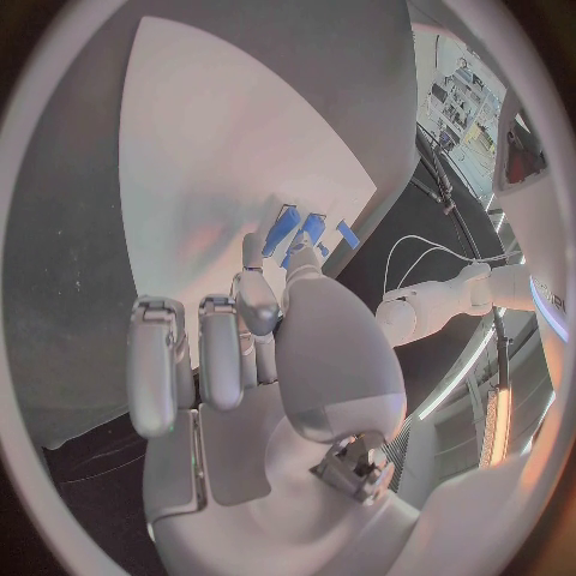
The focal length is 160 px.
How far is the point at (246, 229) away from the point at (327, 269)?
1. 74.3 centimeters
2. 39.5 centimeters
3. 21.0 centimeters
2
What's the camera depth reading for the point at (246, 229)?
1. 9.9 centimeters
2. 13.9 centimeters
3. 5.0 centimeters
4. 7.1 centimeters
2
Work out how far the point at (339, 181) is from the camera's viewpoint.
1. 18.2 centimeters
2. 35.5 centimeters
1
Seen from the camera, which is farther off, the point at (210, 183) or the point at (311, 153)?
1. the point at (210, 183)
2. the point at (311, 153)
2
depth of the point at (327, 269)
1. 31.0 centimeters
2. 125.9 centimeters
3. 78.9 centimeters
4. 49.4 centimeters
4
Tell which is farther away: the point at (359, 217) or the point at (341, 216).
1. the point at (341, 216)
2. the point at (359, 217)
2
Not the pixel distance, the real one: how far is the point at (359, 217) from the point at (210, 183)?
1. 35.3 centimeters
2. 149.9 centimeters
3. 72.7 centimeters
1
